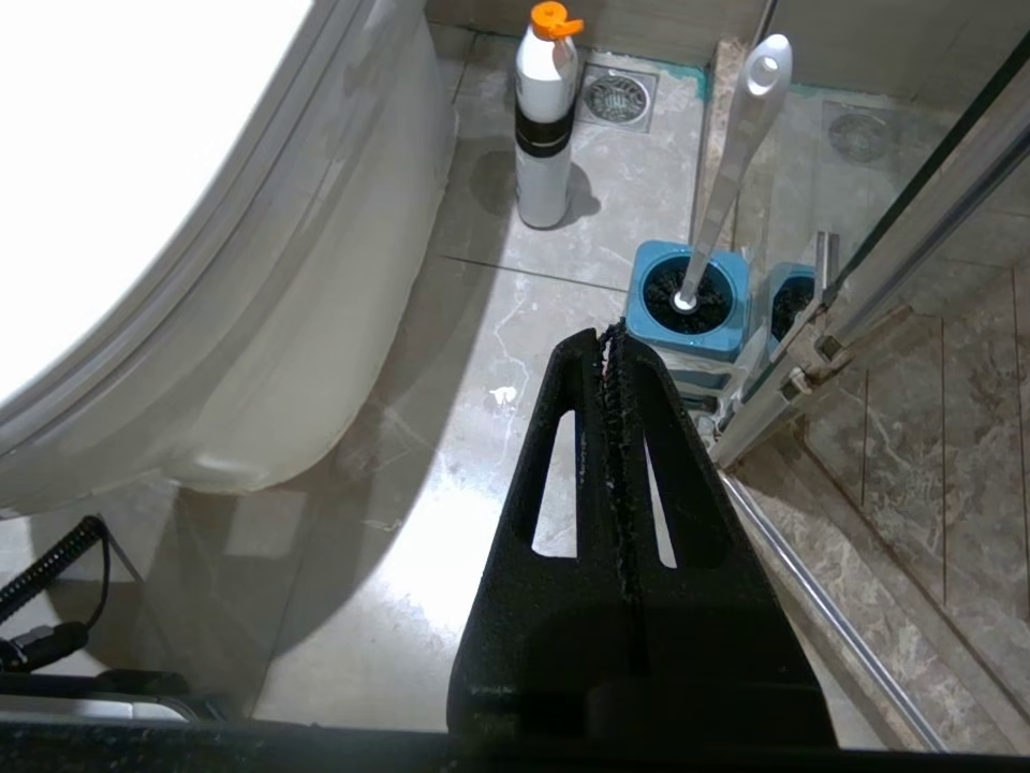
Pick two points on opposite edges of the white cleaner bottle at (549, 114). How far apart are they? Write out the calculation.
Actual span ≈ 5.7 cm
Edge pixels: (515, 112), (573, 117)
Span in the image = sqrt((573 - 515)^2 + (117 - 112)^2) = 58 px
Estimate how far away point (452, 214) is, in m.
0.82
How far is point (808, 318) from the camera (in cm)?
43.2
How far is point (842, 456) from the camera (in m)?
0.69
